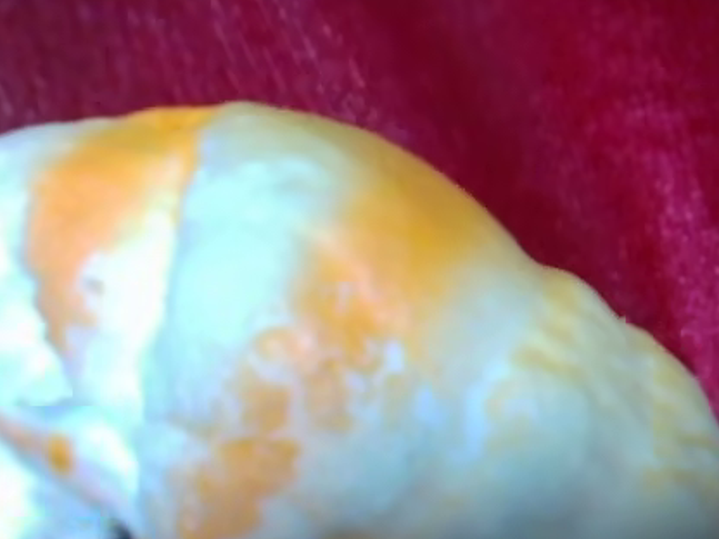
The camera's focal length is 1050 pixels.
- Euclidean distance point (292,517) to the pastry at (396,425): 10 millimeters.
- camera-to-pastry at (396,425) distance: 82 millimeters.
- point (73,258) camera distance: 91 millimeters.
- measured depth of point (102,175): 94 millimeters.
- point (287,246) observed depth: 85 millimeters.
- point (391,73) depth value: 122 millimeters.
